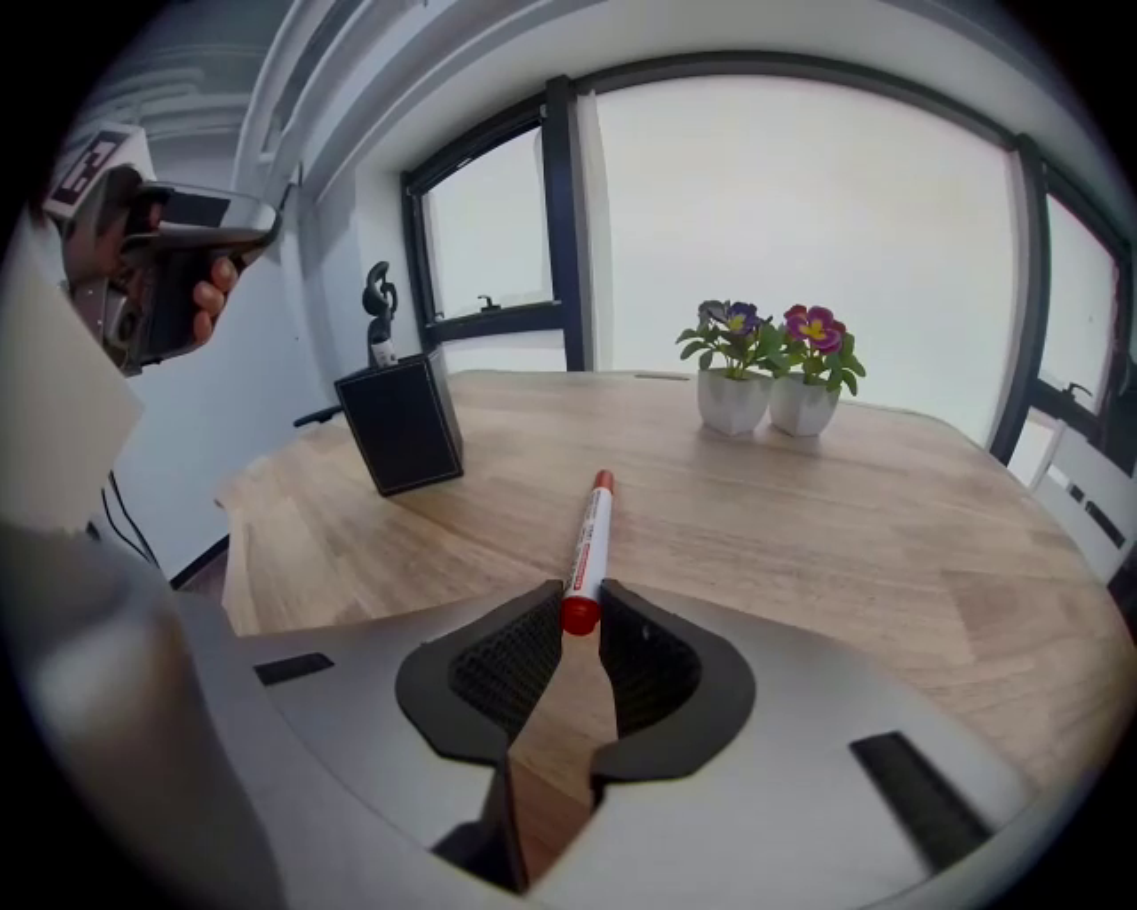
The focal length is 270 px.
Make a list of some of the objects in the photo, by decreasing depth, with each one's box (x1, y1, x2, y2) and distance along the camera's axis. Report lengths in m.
1. potted flower: [677, 300, 789, 435], 0.229 m
2. potted flower: [769, 306, 865, 435], 0.216 m
3. black pen holder box: [336, 350, 464, 496], 0.208 m

